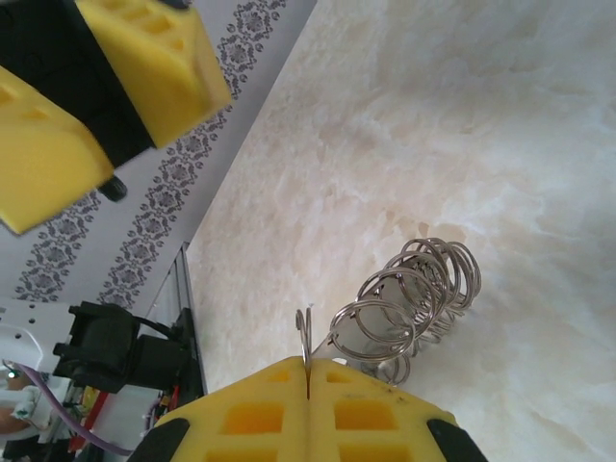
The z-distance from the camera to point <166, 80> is 12.0 cm.
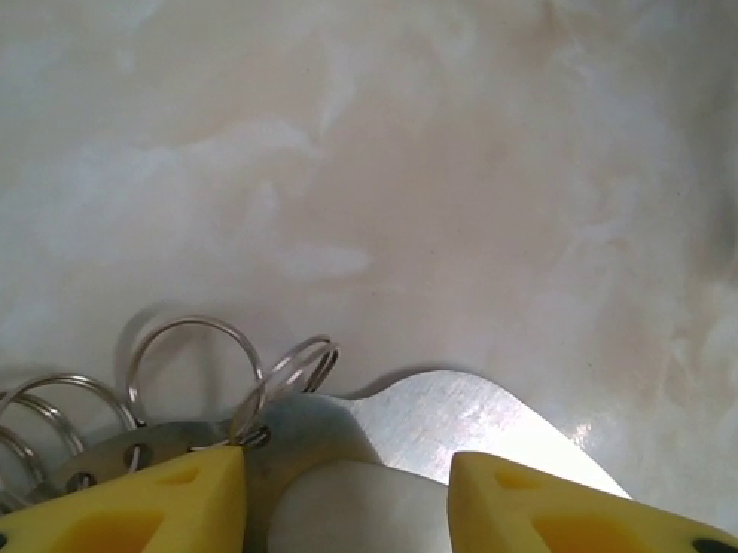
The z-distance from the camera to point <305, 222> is 11.4 cm.
